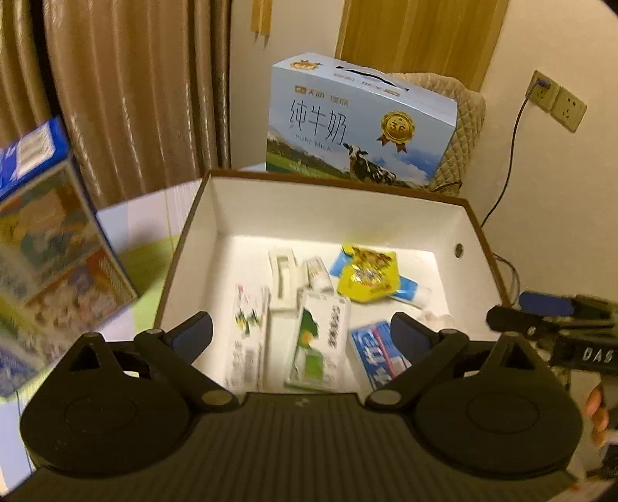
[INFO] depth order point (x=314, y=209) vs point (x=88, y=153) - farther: point (x=88, y=153)
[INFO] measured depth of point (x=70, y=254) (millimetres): 200
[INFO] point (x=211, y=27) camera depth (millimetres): 822
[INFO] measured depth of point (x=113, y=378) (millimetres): 58
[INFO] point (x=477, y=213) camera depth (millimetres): 785
